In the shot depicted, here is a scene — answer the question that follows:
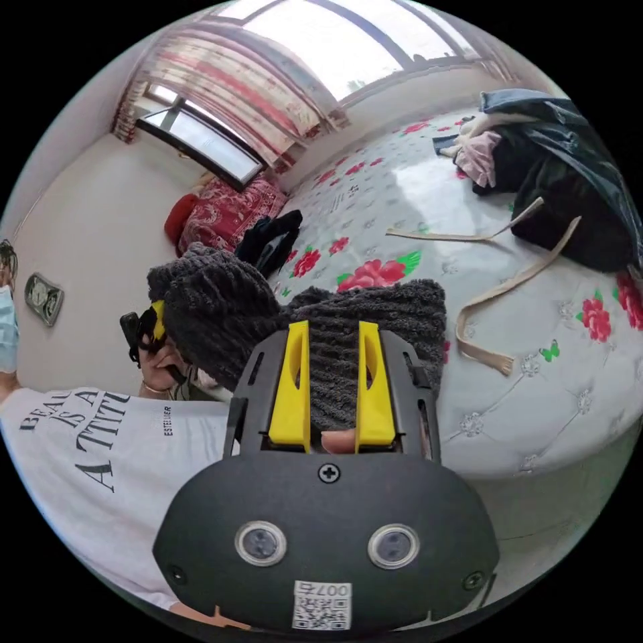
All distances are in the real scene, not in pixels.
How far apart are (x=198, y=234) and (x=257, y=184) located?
808mm

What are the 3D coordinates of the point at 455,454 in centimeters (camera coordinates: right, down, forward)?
(18.2, 17.6, 18.7)

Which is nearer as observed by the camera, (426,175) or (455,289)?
(455,289)

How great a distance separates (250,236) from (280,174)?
1.328 m

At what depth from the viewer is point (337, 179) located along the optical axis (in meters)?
1.023

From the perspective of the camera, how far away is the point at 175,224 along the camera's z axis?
1.187 metres

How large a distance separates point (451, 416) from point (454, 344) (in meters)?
0.112

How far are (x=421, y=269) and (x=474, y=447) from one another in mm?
340

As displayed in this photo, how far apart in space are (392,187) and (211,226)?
4.235 feet

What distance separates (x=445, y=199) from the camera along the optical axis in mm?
387

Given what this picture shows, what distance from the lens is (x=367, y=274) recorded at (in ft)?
1.526

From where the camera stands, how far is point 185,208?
3.754 feet

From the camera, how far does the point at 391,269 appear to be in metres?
0.418

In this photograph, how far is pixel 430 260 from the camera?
1.161ft

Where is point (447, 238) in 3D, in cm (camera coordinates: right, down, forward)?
(27.7, -19.8, 34.2)

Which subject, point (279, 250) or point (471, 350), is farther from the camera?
point (279, 250)

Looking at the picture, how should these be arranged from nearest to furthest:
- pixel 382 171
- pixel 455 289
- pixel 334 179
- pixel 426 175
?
pixel 455 289 → pixel 426 175 → pixel 382 171 → pixel 334 179

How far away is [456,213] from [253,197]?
5.580 ft

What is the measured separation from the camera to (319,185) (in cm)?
119.1

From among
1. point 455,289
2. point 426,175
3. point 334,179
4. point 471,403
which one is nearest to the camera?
point 471,403

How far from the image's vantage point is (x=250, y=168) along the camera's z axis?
56.57 inches

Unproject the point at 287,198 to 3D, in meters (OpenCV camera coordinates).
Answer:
(-0.370, -1.297, 1.628)

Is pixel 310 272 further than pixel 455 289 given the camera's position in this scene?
Yes
